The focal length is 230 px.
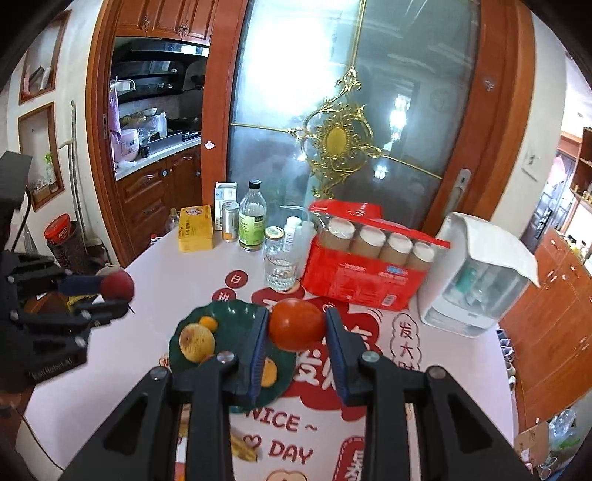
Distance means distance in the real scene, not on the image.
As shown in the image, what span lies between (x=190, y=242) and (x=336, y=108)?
52.2cm

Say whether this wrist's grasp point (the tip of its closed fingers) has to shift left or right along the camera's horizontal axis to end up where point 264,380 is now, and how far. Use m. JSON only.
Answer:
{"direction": "left", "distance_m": 0.054}

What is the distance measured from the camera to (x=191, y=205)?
1773 millimetres

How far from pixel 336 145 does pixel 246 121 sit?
26.3 centimetres

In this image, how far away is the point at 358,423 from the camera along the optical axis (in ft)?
1.047

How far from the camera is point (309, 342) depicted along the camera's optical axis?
10.8cm

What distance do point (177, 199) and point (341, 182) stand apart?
147.2cm

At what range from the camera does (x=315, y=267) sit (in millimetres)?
500

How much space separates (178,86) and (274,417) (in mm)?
2483

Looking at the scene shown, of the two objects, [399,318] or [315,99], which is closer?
[315,99]

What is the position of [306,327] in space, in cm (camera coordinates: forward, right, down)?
(10.6, 0.5, 3.5)

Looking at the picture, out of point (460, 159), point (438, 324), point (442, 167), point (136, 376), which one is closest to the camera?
point (136, 376)

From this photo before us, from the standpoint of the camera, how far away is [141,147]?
1070 millimetres

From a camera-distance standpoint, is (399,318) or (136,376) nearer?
(136,376)

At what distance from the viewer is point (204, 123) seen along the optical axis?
1.774ft

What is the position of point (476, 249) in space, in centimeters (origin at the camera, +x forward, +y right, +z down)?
(35.3, 36.5, -1.1)

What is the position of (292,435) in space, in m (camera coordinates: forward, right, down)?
(0.294, -0.008, 0.306)

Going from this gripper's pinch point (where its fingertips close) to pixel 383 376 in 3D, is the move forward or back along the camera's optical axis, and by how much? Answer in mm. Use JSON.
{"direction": "back", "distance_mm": 63}

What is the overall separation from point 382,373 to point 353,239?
39.7 cm

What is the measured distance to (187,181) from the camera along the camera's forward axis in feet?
5.298

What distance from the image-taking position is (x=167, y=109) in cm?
154.0

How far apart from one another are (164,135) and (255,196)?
1.313 meters

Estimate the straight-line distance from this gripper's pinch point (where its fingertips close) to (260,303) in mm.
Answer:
396

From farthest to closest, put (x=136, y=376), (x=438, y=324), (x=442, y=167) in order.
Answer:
(x=438, y=324)
(x=442, y=167)
(x=136, y=376)

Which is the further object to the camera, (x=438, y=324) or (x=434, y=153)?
(x=438, y=324)

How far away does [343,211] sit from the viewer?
1.442 feet

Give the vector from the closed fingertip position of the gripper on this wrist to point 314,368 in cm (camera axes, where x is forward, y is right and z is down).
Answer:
(27.4, 3.3, 18.6)
